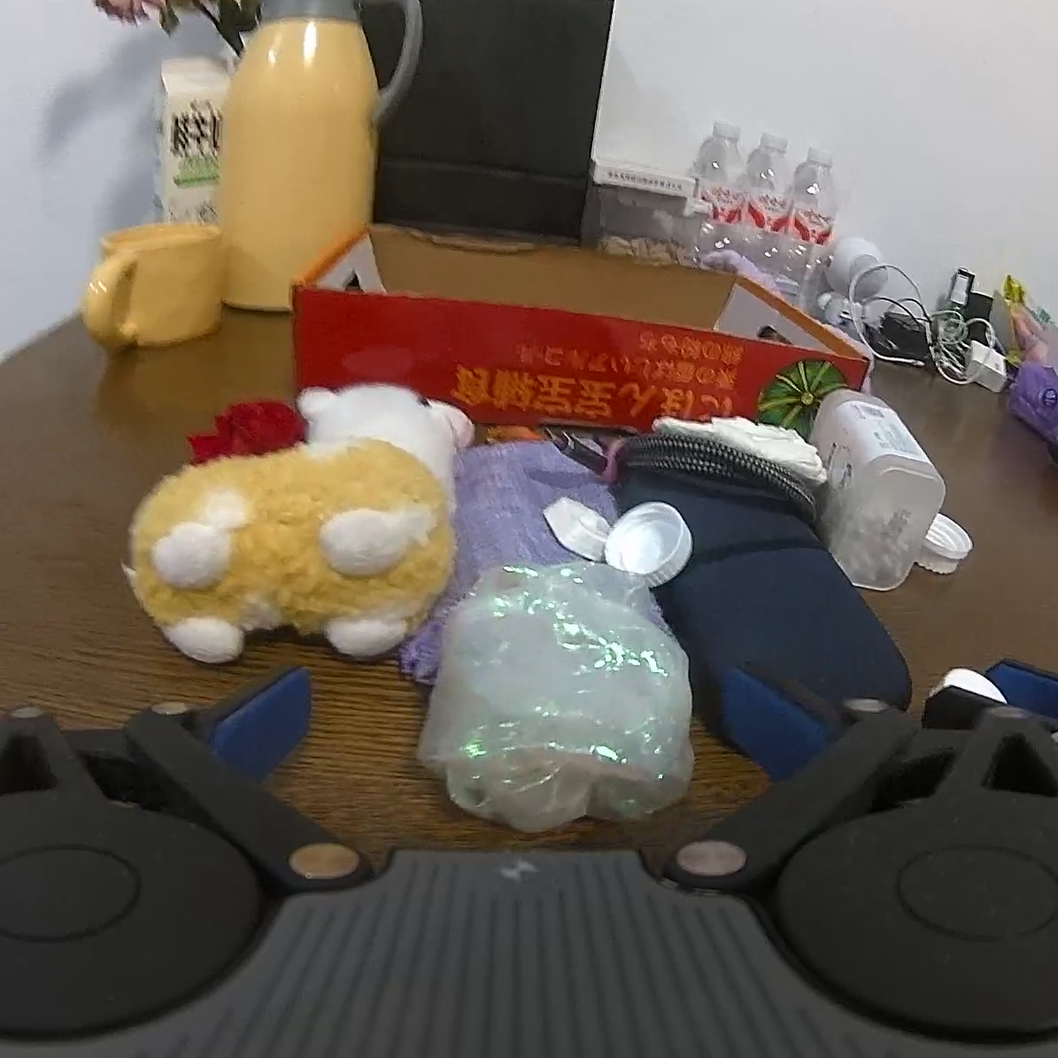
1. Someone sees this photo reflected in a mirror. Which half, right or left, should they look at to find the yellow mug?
Right
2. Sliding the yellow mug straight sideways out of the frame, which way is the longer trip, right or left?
Right
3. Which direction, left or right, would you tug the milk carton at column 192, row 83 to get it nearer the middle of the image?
Right
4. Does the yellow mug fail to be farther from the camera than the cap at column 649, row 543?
No
